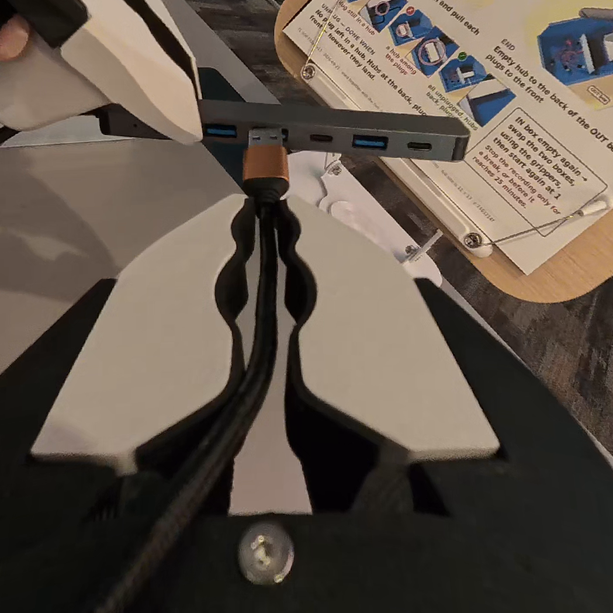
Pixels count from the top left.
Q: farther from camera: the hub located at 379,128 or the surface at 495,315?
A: The surface at 495,315.
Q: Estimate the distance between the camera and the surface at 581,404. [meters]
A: About 1.993 metres.
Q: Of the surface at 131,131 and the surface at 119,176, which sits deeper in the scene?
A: The surface at 119,176.
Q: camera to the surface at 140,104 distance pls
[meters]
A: About 0.136 metres.
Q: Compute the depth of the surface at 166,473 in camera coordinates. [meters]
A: About 0.072 metres.
